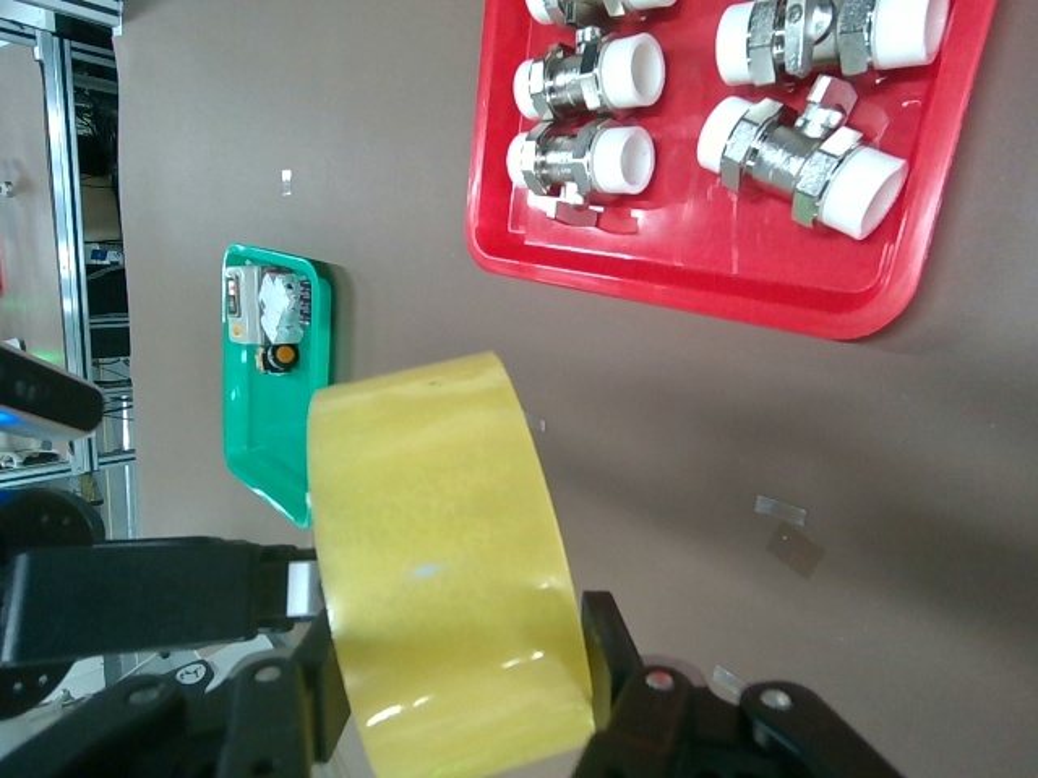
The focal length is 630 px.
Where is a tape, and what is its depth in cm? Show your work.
Location: (445, 571)
Edge pixels: (326, 599), (561, 548)
Apparent size = sqrt((561 - 326)**2 + (599 - 548)**2) = 240 px
Physical size ~ 4.9 cm
Depth = focal length * physical size / apparent size = 630 * 4.9 / 240 = 12.9 cm
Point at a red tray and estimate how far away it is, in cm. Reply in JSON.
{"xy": [711, 252], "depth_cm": 39.4}
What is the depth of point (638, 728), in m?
0.10
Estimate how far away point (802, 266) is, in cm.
35.6
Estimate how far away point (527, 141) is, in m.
0.43
